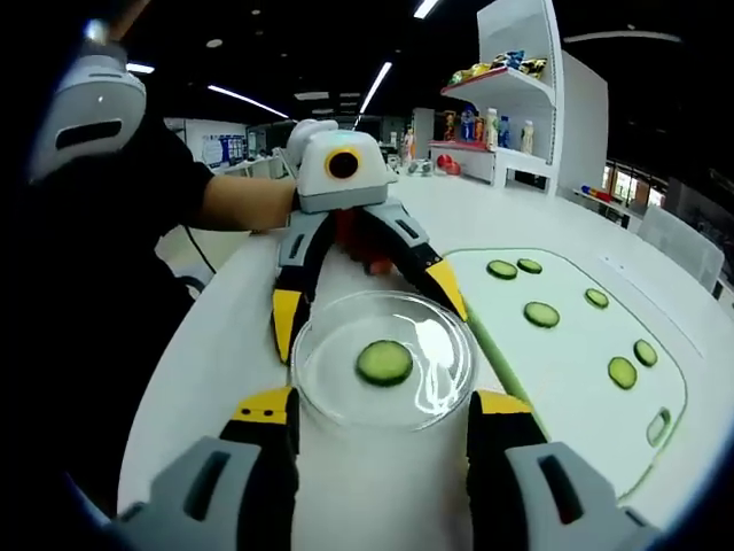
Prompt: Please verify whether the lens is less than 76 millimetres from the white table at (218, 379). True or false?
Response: False

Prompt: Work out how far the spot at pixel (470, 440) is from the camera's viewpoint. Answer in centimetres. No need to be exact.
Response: 8 centimetres

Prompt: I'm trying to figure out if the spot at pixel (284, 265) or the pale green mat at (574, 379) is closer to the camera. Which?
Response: The pale green mat at (574, 379)

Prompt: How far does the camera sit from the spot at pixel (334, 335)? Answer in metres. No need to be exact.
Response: 0.16 metres

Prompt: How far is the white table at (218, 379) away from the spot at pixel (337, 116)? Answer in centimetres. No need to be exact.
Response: 724 centimetres

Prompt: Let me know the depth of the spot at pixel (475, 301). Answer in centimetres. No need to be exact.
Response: 19 centimetres

